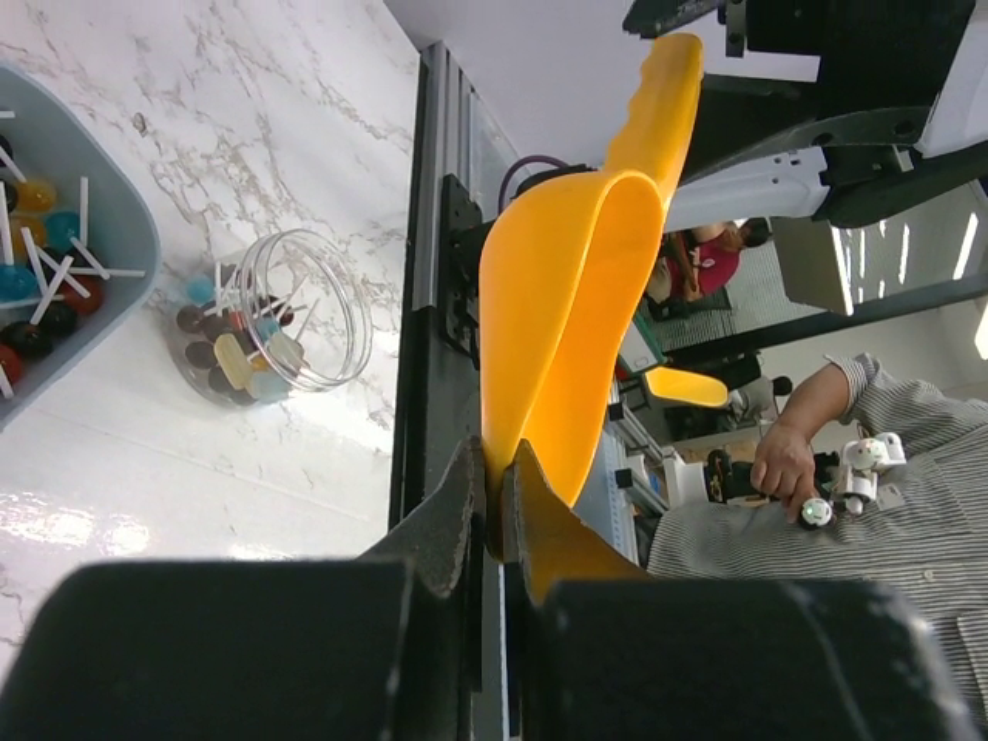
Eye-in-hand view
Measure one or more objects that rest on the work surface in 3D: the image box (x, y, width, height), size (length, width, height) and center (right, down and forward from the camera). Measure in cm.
clear glass jar: [168, 230, 204, 178]; [15.8, 10.0, 2.6]; [-11.6, -3.3, 36.6] cm

